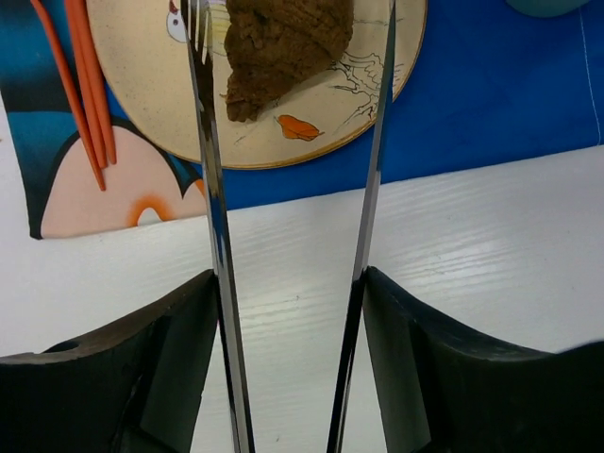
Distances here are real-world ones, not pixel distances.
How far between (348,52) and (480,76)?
81 mm

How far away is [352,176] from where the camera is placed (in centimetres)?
23.9

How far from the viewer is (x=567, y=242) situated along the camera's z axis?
23.1cm

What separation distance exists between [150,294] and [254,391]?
104 millimetres

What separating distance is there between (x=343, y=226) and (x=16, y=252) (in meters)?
0.25

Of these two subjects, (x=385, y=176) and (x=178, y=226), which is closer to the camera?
(x=385, y=176)

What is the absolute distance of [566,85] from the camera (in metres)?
0.22

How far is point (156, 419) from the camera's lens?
0.09 metres

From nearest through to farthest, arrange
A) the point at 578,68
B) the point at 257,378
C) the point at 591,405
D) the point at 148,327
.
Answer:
the point at 591,405 → the point at 148,327 → the point at 578,68 → the point at 257,378

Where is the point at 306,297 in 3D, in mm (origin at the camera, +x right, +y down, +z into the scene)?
(2, 47, 258)

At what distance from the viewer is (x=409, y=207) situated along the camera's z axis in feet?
0.79

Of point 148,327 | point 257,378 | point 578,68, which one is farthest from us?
point 257,378

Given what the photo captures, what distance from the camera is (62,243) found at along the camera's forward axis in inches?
10.85

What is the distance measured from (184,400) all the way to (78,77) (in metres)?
0.24

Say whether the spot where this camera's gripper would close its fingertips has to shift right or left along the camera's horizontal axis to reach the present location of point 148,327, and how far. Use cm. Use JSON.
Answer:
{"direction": "left", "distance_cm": 3.1}

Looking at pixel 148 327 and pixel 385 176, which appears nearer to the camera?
pixel 148 327

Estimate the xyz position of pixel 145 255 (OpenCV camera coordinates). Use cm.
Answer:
(-11.4, 1.9, 26.9)

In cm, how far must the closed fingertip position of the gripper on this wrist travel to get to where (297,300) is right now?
11.4

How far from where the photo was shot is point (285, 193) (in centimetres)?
24.7

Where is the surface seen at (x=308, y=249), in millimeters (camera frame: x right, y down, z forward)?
(3, 14, 253)

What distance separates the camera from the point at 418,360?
0.253 ft

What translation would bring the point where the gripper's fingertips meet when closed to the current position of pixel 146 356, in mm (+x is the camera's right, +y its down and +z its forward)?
(-29, 8, -69)

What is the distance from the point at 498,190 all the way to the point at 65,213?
0.973 feet

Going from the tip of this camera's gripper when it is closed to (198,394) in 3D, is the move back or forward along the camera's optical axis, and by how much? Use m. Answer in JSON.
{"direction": "back", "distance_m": 0.030}

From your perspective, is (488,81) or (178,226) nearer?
(488,81)

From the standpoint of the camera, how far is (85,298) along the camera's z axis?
28.0cm

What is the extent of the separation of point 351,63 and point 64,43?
0.635ft
